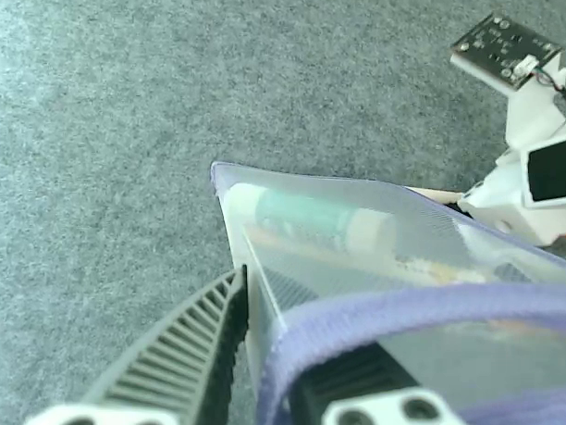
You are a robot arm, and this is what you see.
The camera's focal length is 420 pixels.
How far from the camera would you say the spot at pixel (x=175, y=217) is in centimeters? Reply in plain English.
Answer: Somewhere near 26.9cm.
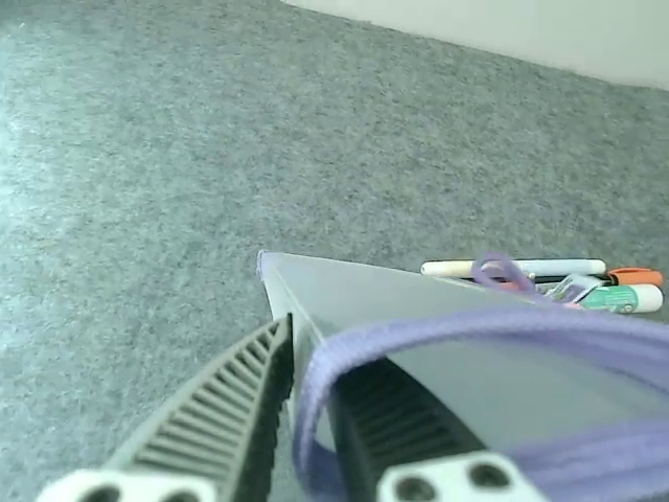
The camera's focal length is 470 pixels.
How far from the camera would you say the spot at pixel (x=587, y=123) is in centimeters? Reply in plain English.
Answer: Somewhere near 44.9cm.
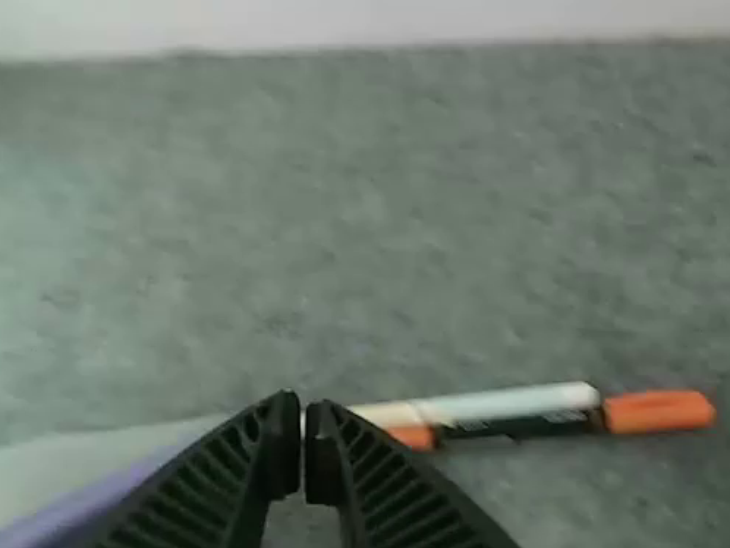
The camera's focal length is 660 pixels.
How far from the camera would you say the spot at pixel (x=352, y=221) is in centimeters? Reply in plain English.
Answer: Somewhere near 37.4cm.
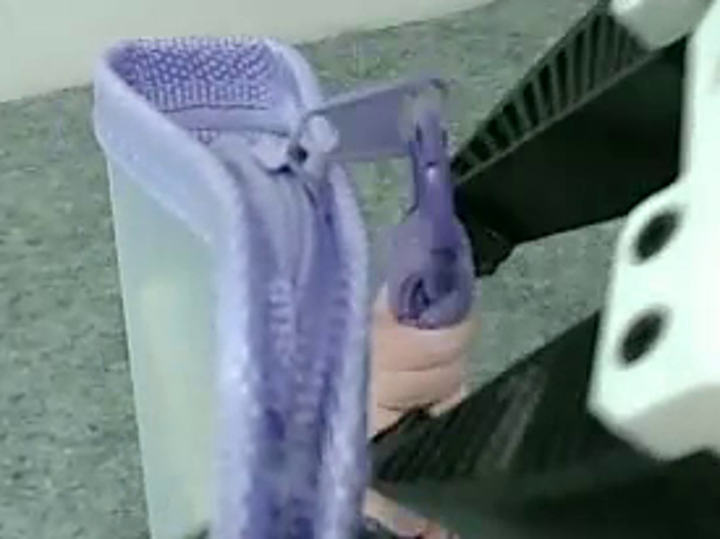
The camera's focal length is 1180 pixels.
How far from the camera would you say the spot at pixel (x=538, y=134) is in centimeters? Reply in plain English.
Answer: Somewhere near 16.5cm.
